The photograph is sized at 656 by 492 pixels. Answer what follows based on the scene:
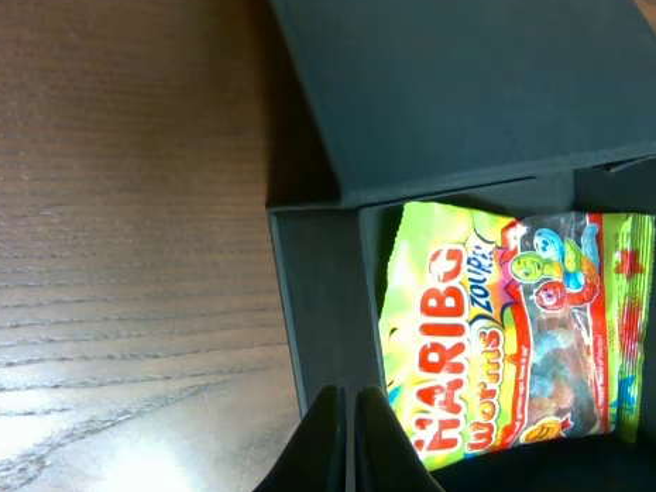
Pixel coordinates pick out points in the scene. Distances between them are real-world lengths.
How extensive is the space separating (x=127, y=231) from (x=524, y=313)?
198 millimetres

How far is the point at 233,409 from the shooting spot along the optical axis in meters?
0.206

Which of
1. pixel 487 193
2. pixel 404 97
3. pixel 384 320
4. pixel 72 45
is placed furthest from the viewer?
pixel 487 193

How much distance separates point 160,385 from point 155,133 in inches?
4.05

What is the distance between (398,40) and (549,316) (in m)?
0.173

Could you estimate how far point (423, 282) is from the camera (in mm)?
223

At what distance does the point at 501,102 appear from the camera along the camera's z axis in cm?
16.5

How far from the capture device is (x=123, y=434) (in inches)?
7.38

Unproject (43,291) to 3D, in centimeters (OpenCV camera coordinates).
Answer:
(-10.5, 1.7, 17.3)

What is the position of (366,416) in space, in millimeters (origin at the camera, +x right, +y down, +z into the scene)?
(6, 29, 77)

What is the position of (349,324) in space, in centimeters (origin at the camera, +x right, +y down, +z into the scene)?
(0.8, 2.8, 16.0)

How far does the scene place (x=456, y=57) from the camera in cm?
16.6

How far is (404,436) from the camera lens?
0.070m

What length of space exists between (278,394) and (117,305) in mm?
81

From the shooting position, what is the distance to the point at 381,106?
14.6 centimetres

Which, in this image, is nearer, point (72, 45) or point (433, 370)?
point (72, 45)

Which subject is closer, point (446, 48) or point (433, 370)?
point (446, 48)

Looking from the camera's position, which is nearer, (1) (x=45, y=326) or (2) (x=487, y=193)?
(1) (x=45, y=326)

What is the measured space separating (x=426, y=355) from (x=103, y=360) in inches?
5.67

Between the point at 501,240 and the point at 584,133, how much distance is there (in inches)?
3.04

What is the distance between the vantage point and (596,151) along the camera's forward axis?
0.174 m

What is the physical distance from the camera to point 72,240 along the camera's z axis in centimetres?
17.5

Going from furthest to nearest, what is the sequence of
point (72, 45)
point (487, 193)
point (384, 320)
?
point (487, 193) > point (384, 320) > point (72, 45)
